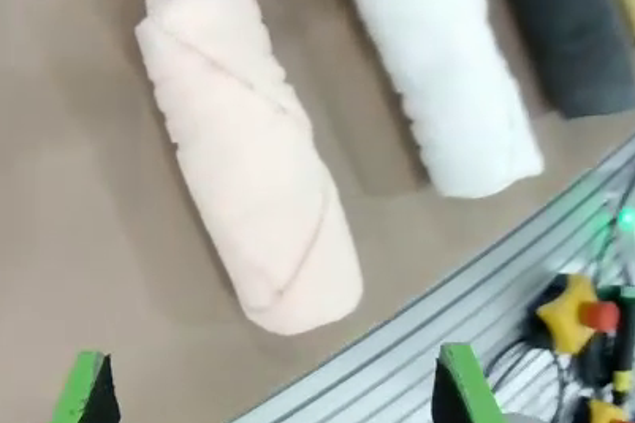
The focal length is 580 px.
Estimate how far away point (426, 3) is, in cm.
34.3
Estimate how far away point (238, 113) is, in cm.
30.3
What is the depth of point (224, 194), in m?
0.32
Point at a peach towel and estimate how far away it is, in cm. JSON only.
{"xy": [247, 144], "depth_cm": 30.6}
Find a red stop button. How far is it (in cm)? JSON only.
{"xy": [577, 314], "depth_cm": 63.6}
